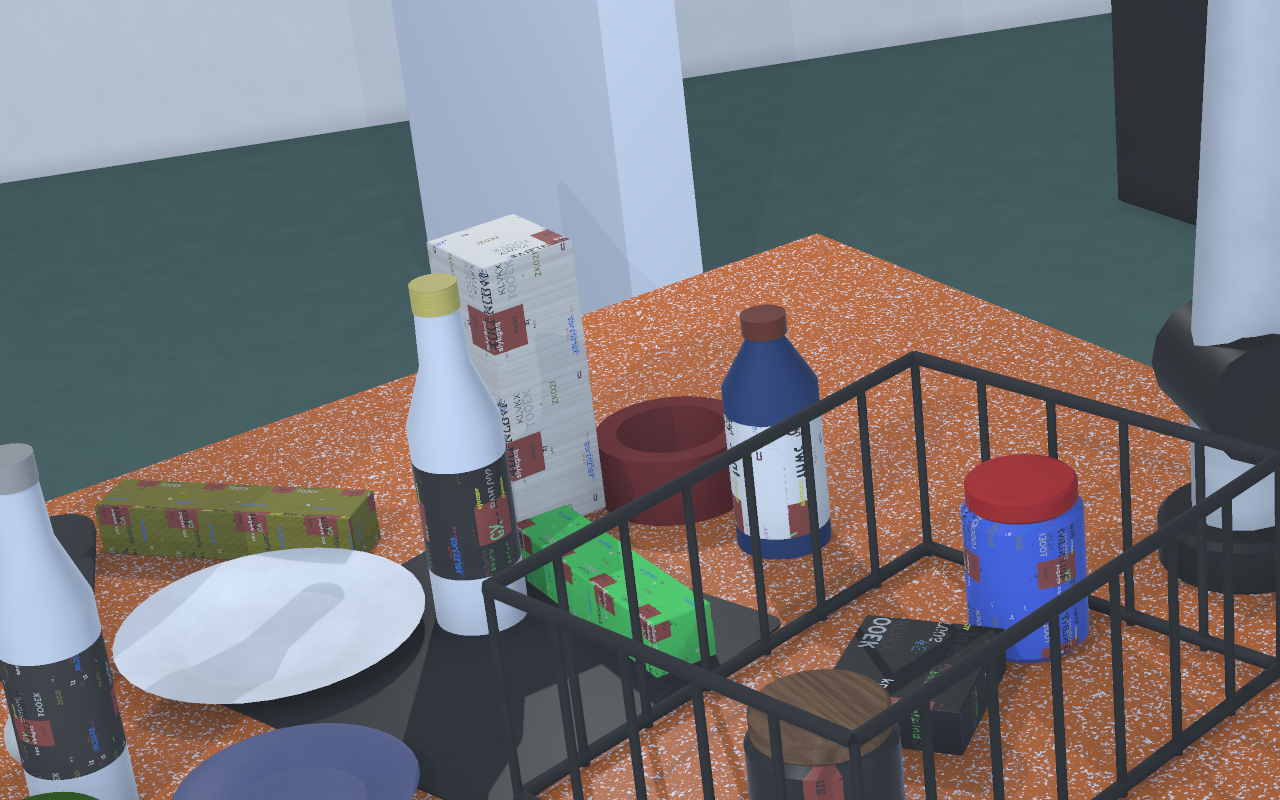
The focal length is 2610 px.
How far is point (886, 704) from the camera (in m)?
1.340
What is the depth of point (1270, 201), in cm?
152.0
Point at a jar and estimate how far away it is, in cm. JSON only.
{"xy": [1024, 548], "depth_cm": 151.7}
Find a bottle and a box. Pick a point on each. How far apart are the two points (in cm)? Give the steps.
Bottle: at (459, 466), depth ≈ 161.1 cm
Box: at (529, 356), depth ≈ 173.3 cm
Difference in the image plane ≈ 8.0 cm
Depth difference = 173.3 - 161.1 = 12.2 cm
Straight-line distance = √(difference in the image plane² + depth difference²) = √(8.0² + 12.2²) = 14.6 cm
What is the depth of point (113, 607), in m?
1.754
